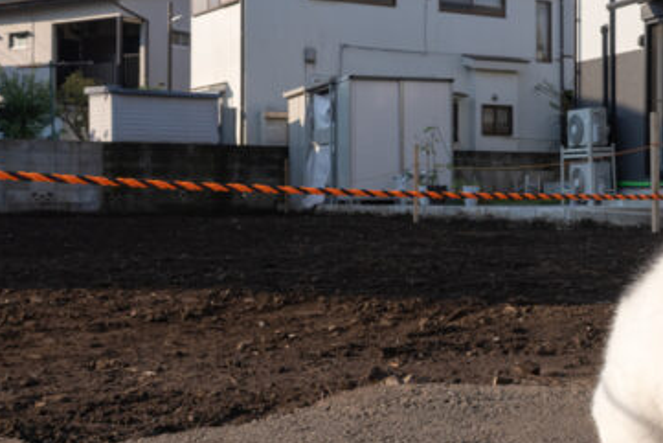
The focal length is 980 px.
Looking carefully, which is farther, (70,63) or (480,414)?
(70,63)

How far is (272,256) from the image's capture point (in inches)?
388

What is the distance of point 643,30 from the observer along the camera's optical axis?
16890mm

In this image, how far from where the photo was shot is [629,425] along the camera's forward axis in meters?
2.55

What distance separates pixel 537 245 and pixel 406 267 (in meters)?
2.27

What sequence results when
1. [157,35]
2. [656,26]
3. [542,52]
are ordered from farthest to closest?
[157,35], [542,52], [656,26]

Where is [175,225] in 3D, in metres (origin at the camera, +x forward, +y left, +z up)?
(15.56, 2.36, -0.04)

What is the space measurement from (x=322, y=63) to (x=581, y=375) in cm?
2072

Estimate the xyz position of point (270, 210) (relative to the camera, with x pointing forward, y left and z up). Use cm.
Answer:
(1899, 111, 22)

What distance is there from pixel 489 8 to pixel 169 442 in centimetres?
2435

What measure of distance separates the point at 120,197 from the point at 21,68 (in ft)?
59.2

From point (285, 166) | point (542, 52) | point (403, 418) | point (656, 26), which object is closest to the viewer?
point (403, 418)

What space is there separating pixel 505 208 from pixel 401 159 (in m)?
3.61

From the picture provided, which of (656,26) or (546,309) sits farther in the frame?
(656,26)

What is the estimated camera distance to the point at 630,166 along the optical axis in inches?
691

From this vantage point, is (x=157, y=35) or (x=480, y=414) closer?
(x=480, y=414)

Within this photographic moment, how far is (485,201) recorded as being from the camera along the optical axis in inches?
663

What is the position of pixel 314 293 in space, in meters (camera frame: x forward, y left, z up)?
(7.16, 0.11, -0.51)

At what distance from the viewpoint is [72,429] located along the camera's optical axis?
382cm

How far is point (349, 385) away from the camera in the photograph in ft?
14.4

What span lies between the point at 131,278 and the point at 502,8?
67.2 ft

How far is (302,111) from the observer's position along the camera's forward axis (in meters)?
20.6

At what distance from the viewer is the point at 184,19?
33928 mm
